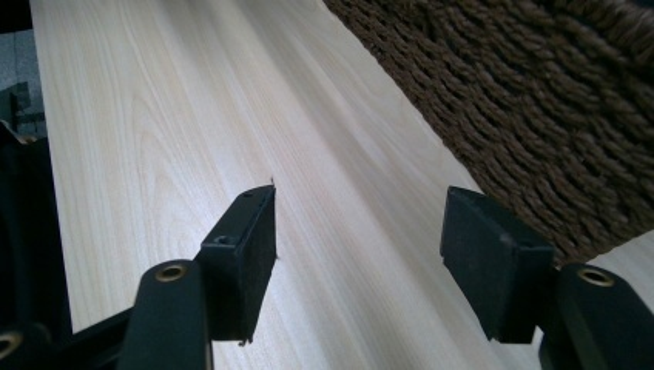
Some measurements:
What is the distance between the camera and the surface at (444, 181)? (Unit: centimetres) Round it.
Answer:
21 centimeters.
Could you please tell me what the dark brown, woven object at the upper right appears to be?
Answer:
It appears to be a woven basket.
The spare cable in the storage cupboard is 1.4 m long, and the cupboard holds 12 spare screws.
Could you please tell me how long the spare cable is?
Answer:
1.4 m
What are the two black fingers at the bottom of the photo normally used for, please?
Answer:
They are normally used for grasping and holding objects.
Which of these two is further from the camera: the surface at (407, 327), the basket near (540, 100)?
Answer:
The surface at (407, 327).
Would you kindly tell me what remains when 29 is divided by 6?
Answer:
A remainder of 5
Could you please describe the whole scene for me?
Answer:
The view looks down on a pale surface with a wood-grain pattern. A dark brown item with a rope-like texture sits at the upper right, and two black gripper fingers reach in from the bottom. The area beyond the left edge of the surface is mostly dark.
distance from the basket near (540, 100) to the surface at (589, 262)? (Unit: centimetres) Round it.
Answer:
10 centimeters.
